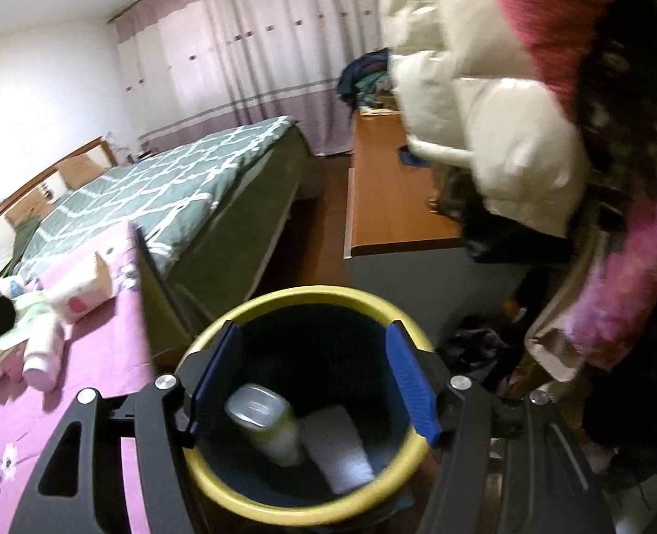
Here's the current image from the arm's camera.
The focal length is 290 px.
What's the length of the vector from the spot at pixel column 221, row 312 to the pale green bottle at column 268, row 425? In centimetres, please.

around 65.2 centimeters

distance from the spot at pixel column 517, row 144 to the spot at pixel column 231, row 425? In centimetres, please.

around 37.4 centimeters

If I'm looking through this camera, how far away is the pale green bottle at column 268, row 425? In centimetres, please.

around 25.2 centimeters

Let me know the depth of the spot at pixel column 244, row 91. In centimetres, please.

around 239.1 centimeters

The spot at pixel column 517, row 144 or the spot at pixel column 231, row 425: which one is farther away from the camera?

the spot at pixel column 231, row 425

